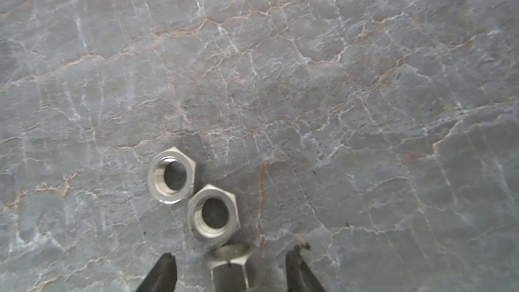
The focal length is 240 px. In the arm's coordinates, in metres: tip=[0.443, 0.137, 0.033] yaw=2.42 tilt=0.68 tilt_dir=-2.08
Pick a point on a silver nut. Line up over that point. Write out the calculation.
Silver nut: pixel (167, 193)
Where the gripper would land: (229, 262)
Gap right in the picture ≈ -0.032 m
Gap up in the picture ≈ 0.028 m
Picture right, in the arm's axes = (cos(yaw), sin(yaw)) = (cos(2.42), sin(2.42)) = (-0.751, 0.661)
Picture up, in the arm's axes = (-sin(yaw), cos(yaw)) = (-0.661, -0.751)
Move = gap right × picture right + gap up × picture up = -0.032 × (-0.751, 0.661) + 0.028 × (-0.661, -0.751) = (0.006, -0.042) m
Target = tip + move = (0.443, 0.137) + (0.006, -0.042) = (0.449, 0.095) m
Length of the move = √(0.006² + (-0.042)²) = 0.042 m
Lined up before moving (within 0.02 m)? 0.042 ≥ 0.02, so no
